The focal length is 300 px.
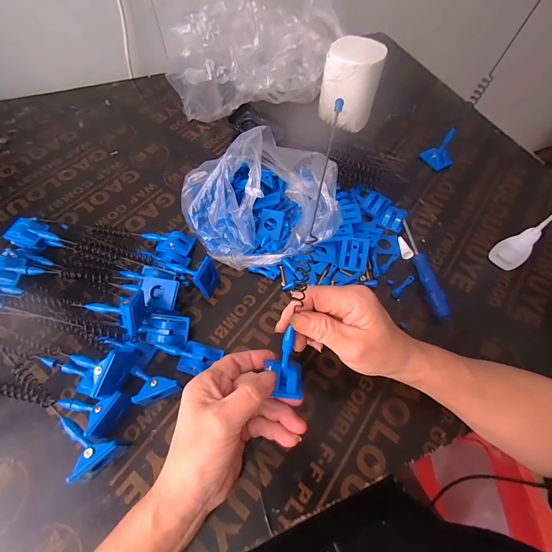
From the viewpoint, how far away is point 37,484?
27.3 cm

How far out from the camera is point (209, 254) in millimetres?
407

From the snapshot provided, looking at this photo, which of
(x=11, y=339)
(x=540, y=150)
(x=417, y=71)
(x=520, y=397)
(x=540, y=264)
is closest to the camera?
(x=520, y=397)

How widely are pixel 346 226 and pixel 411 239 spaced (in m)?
0.091

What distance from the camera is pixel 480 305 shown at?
374 millimetres

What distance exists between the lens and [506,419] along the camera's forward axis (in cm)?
26.4

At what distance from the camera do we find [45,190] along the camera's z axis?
466 mm

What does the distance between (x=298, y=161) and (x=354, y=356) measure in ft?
0.952

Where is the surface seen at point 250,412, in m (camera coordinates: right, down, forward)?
(-0.020, 0.104, 0.230)

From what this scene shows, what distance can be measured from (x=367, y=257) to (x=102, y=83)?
65.2 centimetres

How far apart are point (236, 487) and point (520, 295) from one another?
0.398 m

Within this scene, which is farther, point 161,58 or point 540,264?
point 161,58

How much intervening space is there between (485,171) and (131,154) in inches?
23.22

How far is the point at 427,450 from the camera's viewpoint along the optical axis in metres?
0.297

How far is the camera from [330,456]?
292mm

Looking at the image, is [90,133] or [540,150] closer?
[90,133]

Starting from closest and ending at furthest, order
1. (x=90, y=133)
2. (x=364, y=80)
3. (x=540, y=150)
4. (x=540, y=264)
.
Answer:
(x=540, y=264)
(x=364, y=80)
(x=90, y=133)
(x=540, y=150)

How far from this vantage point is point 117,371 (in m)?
0.292

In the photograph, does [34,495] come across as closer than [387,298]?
Yes

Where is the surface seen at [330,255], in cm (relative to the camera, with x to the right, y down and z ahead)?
(7.4, -2.7, 40.6)

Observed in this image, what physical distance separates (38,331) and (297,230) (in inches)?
13.06

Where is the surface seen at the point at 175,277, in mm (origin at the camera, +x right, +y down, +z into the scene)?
(-124, 1, 371)

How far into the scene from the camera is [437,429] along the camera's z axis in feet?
1.004
